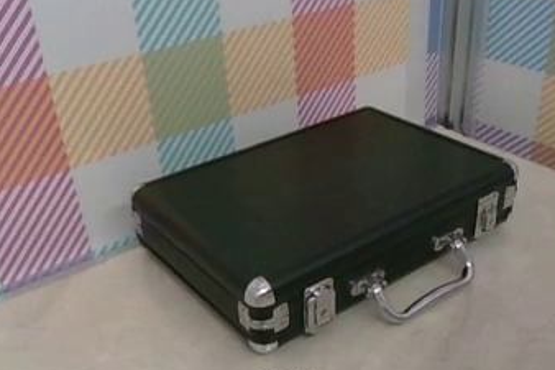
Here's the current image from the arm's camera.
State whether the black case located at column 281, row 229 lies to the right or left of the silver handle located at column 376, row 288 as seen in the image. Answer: Left
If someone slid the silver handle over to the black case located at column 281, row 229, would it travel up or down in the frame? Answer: Up
